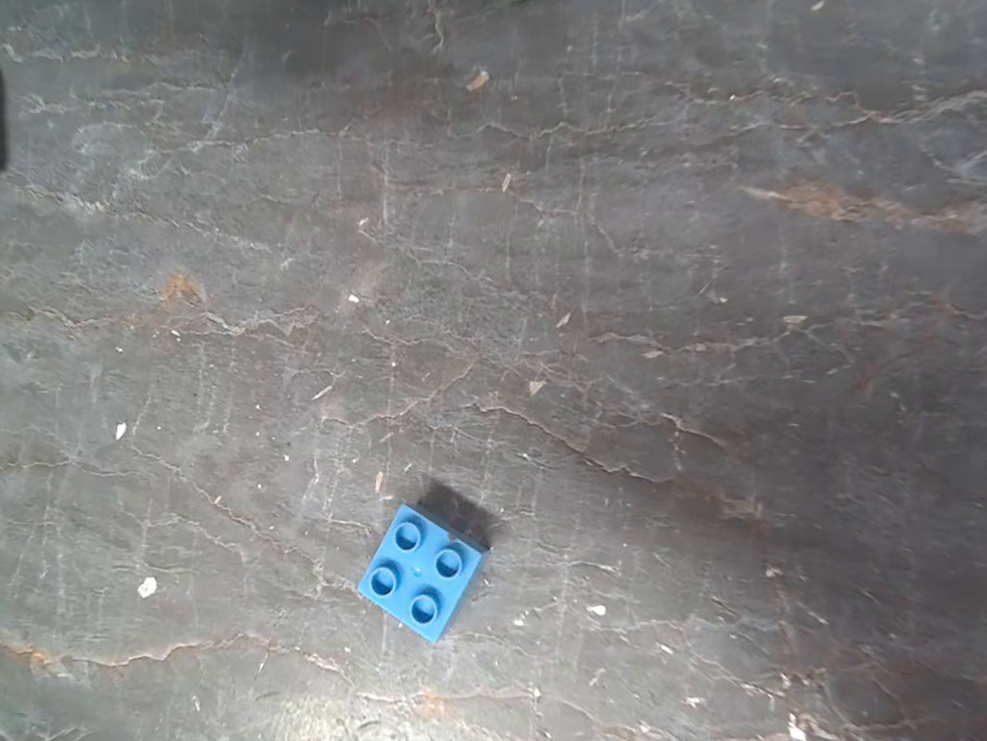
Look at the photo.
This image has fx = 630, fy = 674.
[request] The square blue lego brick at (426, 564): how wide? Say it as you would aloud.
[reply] three centimetres
